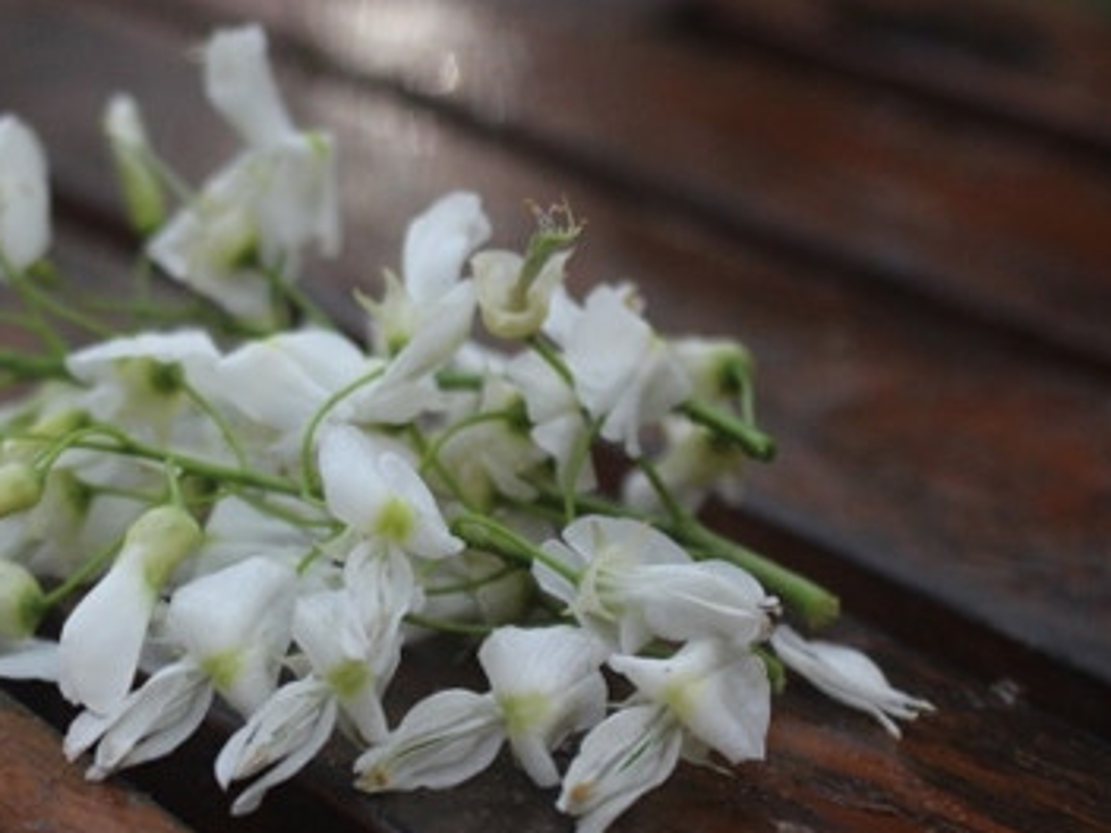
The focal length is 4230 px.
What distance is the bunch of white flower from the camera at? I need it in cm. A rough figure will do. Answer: 39
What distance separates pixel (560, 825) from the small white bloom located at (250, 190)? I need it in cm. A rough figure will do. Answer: 8
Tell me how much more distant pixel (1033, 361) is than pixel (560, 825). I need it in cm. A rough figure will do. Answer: 14
